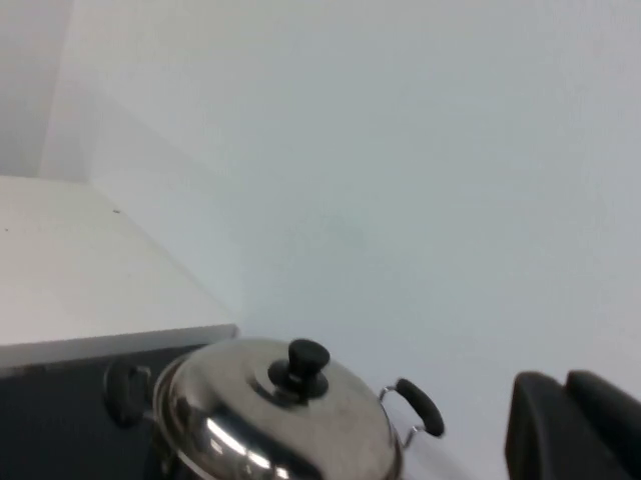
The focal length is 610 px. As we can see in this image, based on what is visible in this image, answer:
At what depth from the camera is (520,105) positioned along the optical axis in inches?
22.58

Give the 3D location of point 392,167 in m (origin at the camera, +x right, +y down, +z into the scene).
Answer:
(0.083, -0.097, 0.685)

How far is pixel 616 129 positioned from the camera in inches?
20.24

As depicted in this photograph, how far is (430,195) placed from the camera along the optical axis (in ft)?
2.136

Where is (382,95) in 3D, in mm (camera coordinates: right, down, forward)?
(72, -179, 690)

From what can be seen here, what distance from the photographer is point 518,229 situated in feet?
1.908

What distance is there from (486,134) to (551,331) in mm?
199

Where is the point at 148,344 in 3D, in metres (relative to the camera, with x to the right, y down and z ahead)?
(-0.224, 0.121, 0.804)

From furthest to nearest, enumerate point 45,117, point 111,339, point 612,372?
point 45,117 → point 111,339 → point 612,372

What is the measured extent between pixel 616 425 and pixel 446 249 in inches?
21.65

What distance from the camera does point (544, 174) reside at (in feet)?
1.842

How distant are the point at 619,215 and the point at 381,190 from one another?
10.23 inches

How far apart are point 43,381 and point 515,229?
50.1 centimetres

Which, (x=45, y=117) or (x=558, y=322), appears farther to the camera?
(x=45, y=117)

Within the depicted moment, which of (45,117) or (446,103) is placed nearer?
(446,103)

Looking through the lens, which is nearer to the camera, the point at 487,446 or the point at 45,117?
the point at 487,446

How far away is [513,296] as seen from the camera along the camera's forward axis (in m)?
0.588

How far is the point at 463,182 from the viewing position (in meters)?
0.622

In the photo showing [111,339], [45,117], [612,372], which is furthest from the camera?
[45,117]

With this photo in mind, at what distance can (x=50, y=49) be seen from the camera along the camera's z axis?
1.292 meters

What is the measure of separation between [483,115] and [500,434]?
0.316m

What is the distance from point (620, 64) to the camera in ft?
1.667

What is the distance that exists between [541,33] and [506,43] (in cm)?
3.4
